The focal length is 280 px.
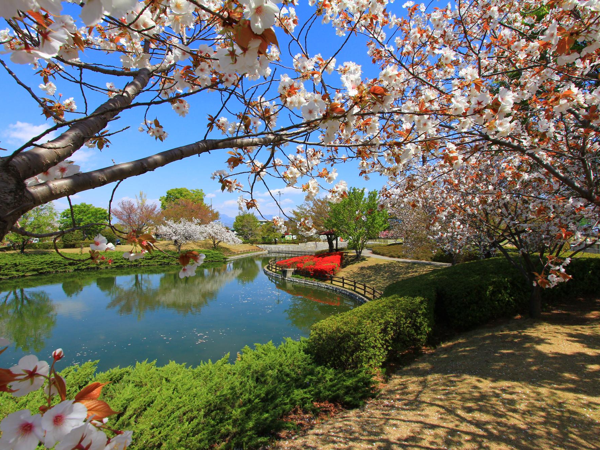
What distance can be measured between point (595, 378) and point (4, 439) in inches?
239

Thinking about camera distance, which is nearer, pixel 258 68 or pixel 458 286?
pixel 258 68

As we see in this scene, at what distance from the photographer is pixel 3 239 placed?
104 centimetres

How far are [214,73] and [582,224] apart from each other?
7.34 metres

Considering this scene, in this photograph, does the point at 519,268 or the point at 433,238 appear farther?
the point at 433,238

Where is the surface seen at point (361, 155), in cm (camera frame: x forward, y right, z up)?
(234, 51, 58)

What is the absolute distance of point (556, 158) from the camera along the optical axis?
5.39 metres

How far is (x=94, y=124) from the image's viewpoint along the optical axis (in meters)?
1.52

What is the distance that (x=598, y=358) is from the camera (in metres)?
4.54

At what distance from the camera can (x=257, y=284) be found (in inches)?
657

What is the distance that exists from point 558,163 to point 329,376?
5.49 m

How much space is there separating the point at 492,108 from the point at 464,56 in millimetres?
3640

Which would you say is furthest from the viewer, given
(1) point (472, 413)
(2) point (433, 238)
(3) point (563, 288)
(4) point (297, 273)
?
(4) point (297, 273)

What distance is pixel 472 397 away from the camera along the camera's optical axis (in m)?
3.77

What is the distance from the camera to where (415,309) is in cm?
575

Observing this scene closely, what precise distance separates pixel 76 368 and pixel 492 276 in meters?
9.59

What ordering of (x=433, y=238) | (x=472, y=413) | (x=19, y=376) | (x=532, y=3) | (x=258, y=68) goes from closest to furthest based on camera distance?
1. (x=19, y=376)
2. (x=258, y=68)
3. (x=472, y=413)
4. (x=532, y=3)
5. (x=433, y=238)

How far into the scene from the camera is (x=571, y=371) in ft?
13.9

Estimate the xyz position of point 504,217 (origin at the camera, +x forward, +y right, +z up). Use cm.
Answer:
(619, 442, 16)

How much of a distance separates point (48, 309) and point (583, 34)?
53.0 ft

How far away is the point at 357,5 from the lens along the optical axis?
3.17 metres

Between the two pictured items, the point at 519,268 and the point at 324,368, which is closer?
the point at 324,368

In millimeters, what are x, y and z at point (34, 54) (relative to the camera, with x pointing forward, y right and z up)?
(916, -896, 574)
